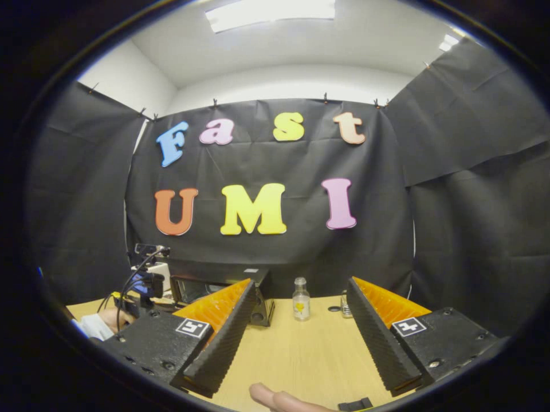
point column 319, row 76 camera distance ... 141.3 cm.
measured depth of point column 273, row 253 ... 93.1 cm.
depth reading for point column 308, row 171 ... 99.8 cm.
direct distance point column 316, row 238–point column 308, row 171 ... 41.8 cm.
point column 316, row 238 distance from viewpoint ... 92.5 cm.
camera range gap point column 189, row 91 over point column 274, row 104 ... 55.0 cm.
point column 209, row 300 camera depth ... 10.9 cm.
